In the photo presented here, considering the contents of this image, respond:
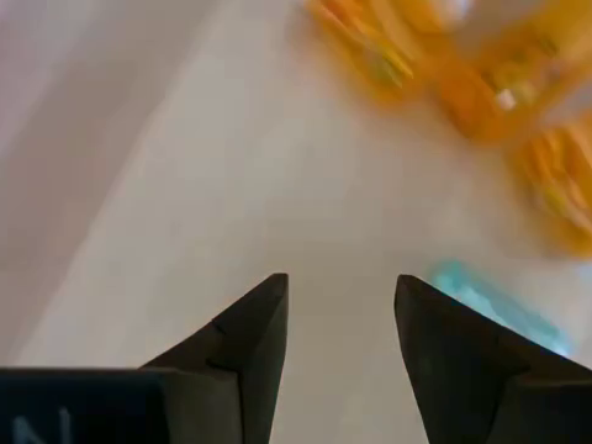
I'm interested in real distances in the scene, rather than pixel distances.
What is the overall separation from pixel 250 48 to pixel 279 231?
3.34 inches

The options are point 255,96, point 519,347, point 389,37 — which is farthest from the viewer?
point 255,96

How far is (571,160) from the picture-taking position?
169mm

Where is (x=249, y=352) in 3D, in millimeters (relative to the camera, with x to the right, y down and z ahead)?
(-8, 21, 65)

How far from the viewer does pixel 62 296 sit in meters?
0.175

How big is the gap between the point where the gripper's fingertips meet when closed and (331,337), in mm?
80

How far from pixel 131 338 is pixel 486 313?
0.534 feet

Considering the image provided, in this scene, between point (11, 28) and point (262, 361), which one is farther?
point (11, 28)

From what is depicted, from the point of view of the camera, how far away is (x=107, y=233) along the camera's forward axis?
177 mm

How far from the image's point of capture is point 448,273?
187 mm

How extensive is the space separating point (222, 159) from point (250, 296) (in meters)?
0.106

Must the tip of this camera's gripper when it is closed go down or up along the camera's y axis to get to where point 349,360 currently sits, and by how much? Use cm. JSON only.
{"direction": "down", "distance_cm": 4.4}

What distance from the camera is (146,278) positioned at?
0.178 meters

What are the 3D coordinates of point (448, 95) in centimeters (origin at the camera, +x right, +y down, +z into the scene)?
(7.0, -5.8, 18.3)

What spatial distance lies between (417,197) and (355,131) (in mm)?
43

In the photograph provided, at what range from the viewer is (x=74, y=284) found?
176 millimetres

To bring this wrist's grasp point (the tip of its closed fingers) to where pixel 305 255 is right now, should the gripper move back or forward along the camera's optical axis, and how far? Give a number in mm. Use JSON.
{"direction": "forward", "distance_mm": 74}

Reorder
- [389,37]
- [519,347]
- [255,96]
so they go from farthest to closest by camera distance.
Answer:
[255,96], [389,37], [519,347]

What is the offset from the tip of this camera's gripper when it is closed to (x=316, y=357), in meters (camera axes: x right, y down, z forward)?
(-0.004, 0.041, 0.073)

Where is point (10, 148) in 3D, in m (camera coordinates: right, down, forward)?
(-0.124, -0.032, 0.176)

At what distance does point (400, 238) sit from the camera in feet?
0.612

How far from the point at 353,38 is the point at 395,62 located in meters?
0.021

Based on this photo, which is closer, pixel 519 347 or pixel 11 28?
pixel 519 347

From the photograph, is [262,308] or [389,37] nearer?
[262,308]

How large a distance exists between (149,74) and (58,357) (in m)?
0.130

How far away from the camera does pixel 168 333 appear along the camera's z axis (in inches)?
6.99

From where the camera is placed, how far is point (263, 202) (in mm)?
183
